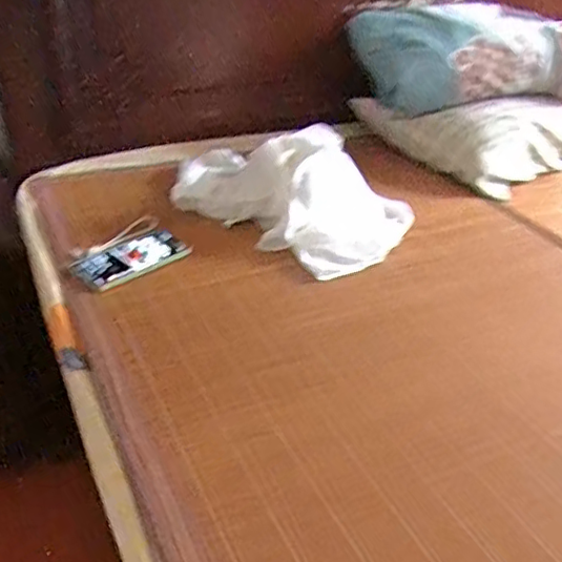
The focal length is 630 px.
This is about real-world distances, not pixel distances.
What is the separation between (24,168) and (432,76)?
78.5 centimetres

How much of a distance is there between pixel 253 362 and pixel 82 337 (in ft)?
0.708

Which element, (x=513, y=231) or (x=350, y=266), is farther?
(x=513, y=231)

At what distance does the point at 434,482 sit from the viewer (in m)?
0.612

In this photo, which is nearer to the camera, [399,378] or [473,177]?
[399,378]

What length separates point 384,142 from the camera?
1.294 meters

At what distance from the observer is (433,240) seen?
1.000 metres

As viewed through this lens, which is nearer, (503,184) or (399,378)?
(399,378)

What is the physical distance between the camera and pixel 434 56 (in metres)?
1.176

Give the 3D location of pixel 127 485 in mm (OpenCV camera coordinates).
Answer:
(-145, 193, 595)

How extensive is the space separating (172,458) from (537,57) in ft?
3.419

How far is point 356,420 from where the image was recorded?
674mm

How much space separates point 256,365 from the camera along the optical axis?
720mm

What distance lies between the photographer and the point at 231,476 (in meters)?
0.595

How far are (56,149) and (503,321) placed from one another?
857 millimetres

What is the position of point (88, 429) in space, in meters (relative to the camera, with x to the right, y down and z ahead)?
(-0.207, 0.159, 0.677)

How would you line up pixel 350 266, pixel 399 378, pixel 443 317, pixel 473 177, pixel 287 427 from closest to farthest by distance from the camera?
pixel 287 427
pixel 399 378
pixel 443 317
pixel 350 266
pixel 473 177

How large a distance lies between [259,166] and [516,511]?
0.614 meters

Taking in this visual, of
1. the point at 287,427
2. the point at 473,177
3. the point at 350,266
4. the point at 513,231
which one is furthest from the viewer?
the point at 473,177

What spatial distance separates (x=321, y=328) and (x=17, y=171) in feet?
2.397

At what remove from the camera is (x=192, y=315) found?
2.673ft

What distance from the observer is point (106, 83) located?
42.53 inches

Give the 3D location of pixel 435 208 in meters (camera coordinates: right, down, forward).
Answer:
(0.263, -0.124, 1.077)
